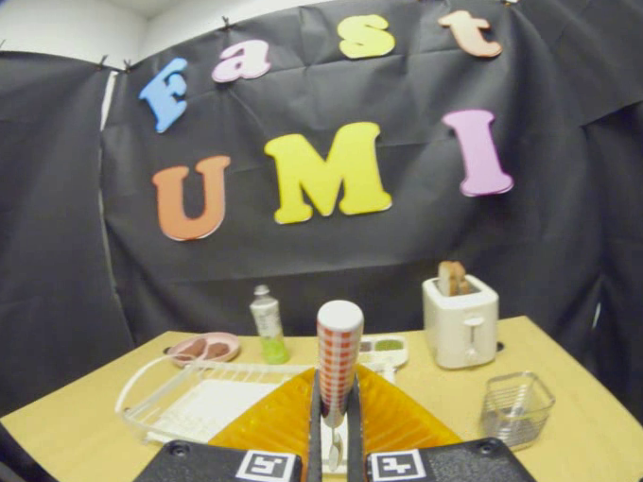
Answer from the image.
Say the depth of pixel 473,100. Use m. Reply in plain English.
Along the camera's viewing axis, pixel 473,100 is 0.786 metres out.
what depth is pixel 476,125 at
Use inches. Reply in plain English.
The range from the camera to pixel 476,125 is 31.1 inches.
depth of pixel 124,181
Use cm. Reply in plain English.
In this image, the depth of pixel 124,181 is roughly 100.0 centimetres.
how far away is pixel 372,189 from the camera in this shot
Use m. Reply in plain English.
Looking through the camera, pixel 372,189 is about 0.866 metres away.
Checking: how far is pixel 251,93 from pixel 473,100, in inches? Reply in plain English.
Taking depth into account, pixel 251,93 and pixel 473,100 are 29.0 inches apart.
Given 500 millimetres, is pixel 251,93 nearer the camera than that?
No.
